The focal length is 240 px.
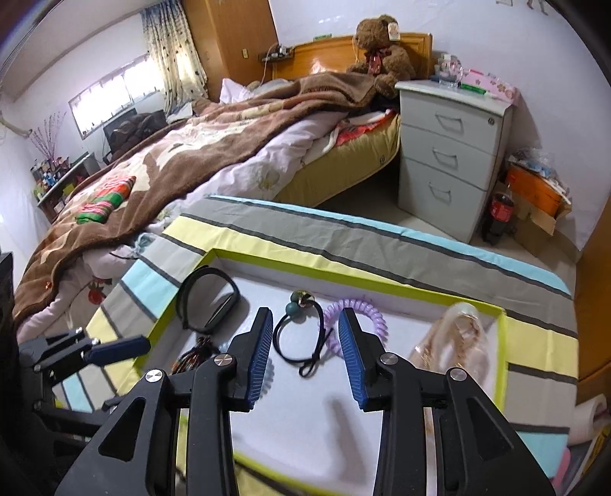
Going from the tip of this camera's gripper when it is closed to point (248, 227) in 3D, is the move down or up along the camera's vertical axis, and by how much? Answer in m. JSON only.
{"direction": "up", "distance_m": 0.074}

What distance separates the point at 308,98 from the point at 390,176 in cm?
57.2

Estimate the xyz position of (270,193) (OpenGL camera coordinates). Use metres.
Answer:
(-0.085, 0.161, -0.588)

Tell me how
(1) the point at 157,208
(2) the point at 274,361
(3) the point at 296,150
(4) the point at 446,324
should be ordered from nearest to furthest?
1. (4) the point at 446,324
2. (2) the point at 274,361
3. (1) the point at 157,208
4. (3) the point at 296,150

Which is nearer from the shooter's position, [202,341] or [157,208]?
[202,341]

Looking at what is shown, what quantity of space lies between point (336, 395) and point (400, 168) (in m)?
0.95

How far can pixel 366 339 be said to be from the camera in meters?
0.09

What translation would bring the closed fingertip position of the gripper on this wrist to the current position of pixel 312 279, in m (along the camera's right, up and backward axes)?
(0.006, 0.017, -0.071)

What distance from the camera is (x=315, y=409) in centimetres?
14.3

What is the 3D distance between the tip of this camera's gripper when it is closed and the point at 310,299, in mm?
66

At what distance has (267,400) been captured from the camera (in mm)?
152

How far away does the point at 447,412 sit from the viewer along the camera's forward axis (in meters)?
0.05

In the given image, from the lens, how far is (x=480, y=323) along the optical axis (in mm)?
123

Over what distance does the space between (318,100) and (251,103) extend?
57.3 cm

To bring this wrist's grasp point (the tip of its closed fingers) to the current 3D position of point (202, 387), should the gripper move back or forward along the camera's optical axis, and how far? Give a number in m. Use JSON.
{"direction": "back", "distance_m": 0.067}

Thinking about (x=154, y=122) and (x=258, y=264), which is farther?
(x=154, y=122)

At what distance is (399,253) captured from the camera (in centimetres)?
22.5

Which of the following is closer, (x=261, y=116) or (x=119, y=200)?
(x=119, y=200)

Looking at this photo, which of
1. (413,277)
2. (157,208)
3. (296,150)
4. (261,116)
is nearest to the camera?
(413,277)

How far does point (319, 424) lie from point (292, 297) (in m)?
0.11

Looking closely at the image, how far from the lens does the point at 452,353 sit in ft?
0.39

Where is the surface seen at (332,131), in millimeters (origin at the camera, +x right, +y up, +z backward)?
(99, 434, -733)

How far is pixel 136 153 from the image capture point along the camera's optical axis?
51.42 inches

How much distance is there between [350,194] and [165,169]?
83.7 centimetres

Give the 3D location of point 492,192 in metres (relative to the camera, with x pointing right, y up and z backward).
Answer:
(0.750, 0.253, -0.685)

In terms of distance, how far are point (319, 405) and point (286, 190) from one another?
0.59m

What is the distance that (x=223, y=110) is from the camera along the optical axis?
117.9 centimetres
